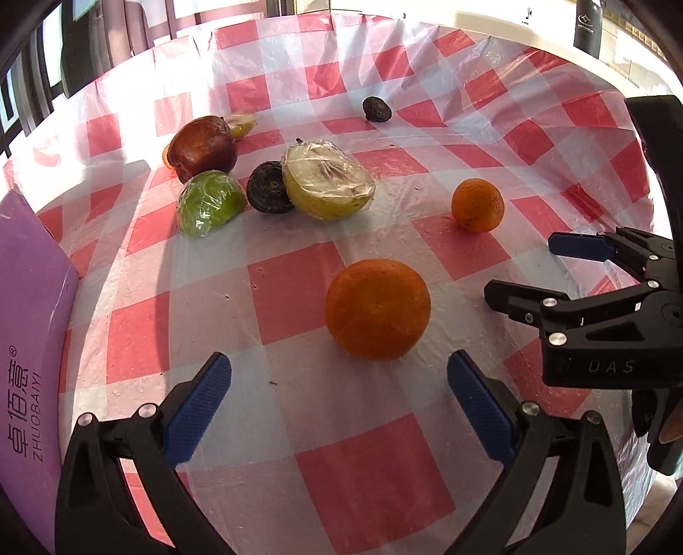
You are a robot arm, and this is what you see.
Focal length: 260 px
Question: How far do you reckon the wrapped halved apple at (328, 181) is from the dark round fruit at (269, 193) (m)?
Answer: Roughly 0.043 m

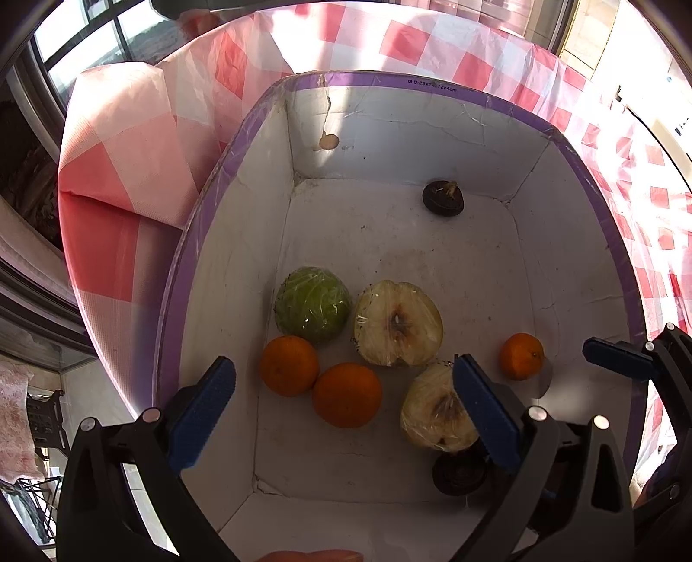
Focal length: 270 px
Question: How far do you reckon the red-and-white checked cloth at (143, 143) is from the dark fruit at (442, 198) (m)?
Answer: Roughly 0.234 m

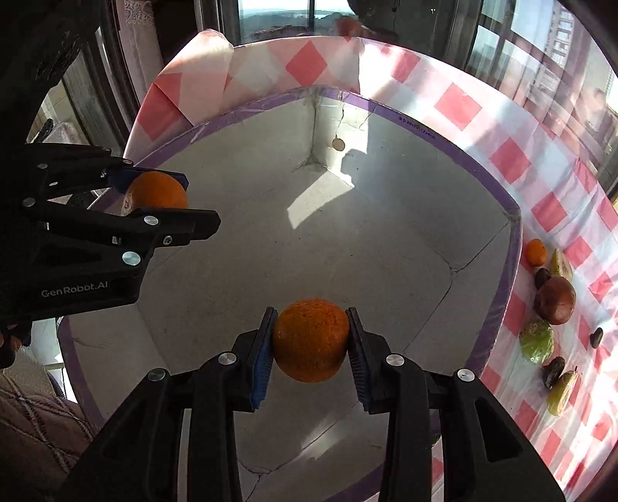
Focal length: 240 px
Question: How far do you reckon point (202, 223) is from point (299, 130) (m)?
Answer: Roughly 0.192 m

